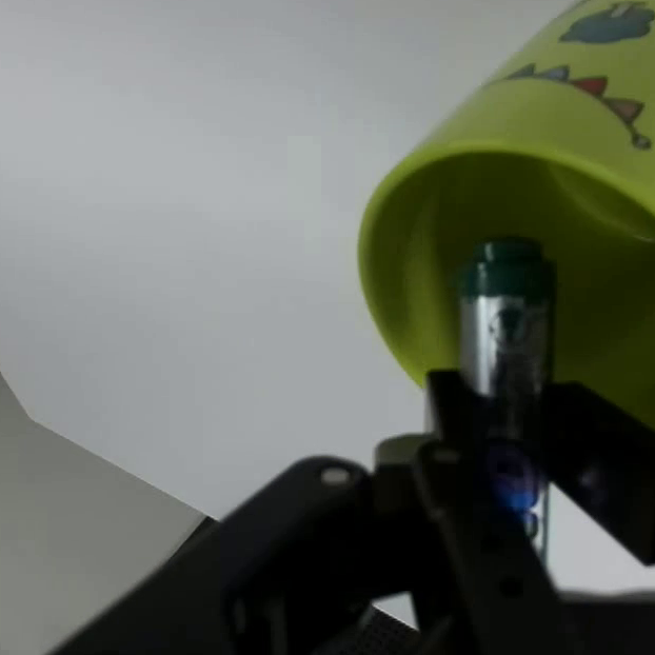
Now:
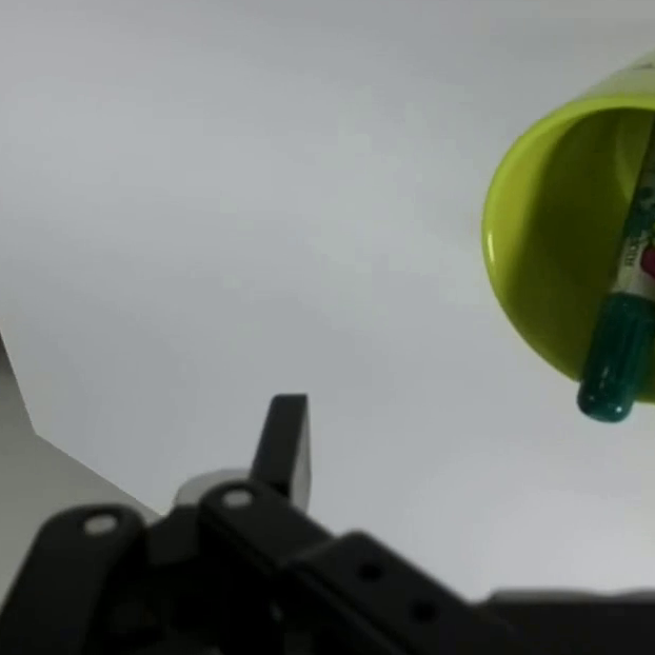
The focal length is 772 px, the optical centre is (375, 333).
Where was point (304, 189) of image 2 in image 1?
[275, 180]
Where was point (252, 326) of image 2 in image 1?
[238, 325]
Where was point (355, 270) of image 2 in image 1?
[347, 268]
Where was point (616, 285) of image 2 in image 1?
moved
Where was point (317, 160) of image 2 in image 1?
[285, 148]
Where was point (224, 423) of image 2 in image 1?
[225, 417]
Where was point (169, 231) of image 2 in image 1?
[127, 226]
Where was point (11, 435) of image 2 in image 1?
[12, 406]
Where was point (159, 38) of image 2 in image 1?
[71, 9]
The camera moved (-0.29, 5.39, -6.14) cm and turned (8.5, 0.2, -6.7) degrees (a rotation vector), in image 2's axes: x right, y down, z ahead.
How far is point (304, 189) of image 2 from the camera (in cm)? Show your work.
Same point in image 1: (275, 180)
Lens distortion: small
Corrected for the turn = (275, 180) rotated by (-8.5, -0.2, 6.7) degrees = (286, 286)
Disparity in y = 286 − 189 = 97 px
Pixels from centre = 286 − 333 = -47 px
Depth = (focal length × move down − pixels from centre × move ahead) / disparity = (772 × 5.39 − (-47) × (-6.14)) / 97 = (4161.08 − 288.58) / 97 = 3872.5 / 97 = 39.9 cm
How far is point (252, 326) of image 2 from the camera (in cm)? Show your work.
Same point in image 1: (238, 325)
Lens distortion: small
Corrected for the turn = (238, 325) rotated by (-8.5, -0.2, 6.7) degrees = (229, 424)
Disparity in y = 424 − 326 = 98 px
Pixels from centre = 424 − 333 = 91 px
Depth = (focal length × move down − pixels from centre × move ahead) / disparity = (772 × 5.39 − 91 × (-6.14)) / 98 = (4161.08 − (-558.74)) / 98 = 4719.82 / 98 = 48.2 cm
